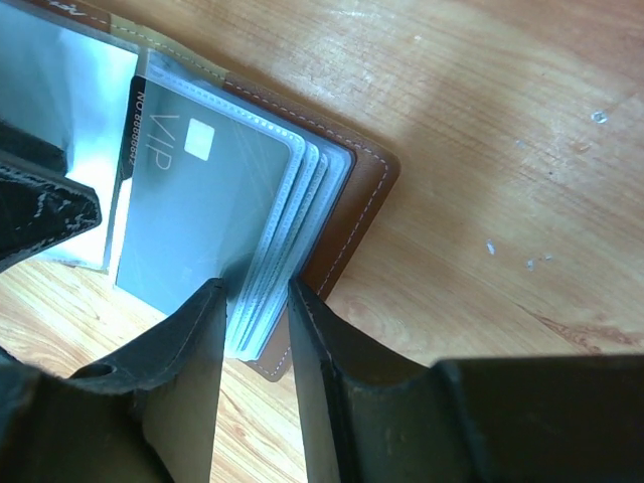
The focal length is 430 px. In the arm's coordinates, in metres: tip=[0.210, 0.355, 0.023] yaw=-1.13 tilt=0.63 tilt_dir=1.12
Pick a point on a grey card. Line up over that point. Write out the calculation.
Grey card: pixel (207, 206)
Spot straight below the gripper: (245, 291)
Error right in the picture ≈ -0.010 m
Error up in the picture ≈ 0.030 m
Picture right, in the arm's axes = (cos(yaw), sin(yaw)) = (cos(-1.13), sin(-1.13)) = (0.427, -0.904)
Picture up, in the arm's axes = (-sin(yaw), cos(yaw)) = (0.904, 0.427)
Move = error right × picture right + error up × picture up = -0.010 × (0.427, -0.904) + 0.030 × (0.904, 0.427) = (0.023, 0.022) m
Goal = tip + move = (0.210, 0.355) + (0.023, 0.022) = (0.233, 0.377) m
Distance to move = √(0.023² + 0.022²) = 0.032 m
Lined up before moving (within 0.02 m)? 0.032 ≥ 0.02, so no
